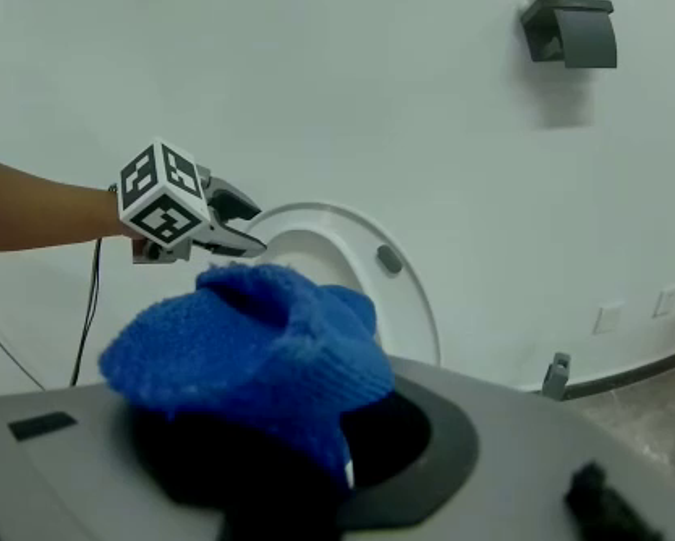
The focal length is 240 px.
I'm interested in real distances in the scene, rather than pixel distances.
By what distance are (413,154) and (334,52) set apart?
299 millimetres

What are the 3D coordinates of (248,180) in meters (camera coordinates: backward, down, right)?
(-0.630, -0.252, -0.252)

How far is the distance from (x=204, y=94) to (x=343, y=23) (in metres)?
0.449

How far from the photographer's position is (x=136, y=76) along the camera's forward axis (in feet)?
1.564

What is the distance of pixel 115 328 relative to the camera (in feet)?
1.759

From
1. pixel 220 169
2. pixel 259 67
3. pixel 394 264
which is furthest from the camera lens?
pixel 220 169

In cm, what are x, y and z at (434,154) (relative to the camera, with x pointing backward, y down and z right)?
(-47.8, -24.2, 21.6)

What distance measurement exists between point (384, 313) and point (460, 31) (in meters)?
0.571

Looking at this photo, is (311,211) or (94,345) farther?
(94,345)

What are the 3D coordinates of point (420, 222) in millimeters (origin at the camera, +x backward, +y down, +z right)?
(-553, -107, 193)

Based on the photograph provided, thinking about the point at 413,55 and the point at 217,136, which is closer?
the point at 413,55

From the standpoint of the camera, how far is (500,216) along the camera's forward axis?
1.628 ft

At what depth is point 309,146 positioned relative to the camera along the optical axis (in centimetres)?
54.1

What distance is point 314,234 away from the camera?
0.350m

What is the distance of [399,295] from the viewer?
12.99 inches

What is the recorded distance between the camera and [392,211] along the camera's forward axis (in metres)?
0.560

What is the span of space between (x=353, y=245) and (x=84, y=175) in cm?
72.7

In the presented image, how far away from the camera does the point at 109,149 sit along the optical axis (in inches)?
18.34

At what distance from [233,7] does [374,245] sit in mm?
751

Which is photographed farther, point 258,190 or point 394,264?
point 258,190

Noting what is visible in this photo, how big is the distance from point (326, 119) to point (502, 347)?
2.501 feet

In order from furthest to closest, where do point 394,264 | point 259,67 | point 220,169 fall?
point 220,169
point 259,67
point 394,264

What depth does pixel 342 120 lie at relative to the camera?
1.620 ft
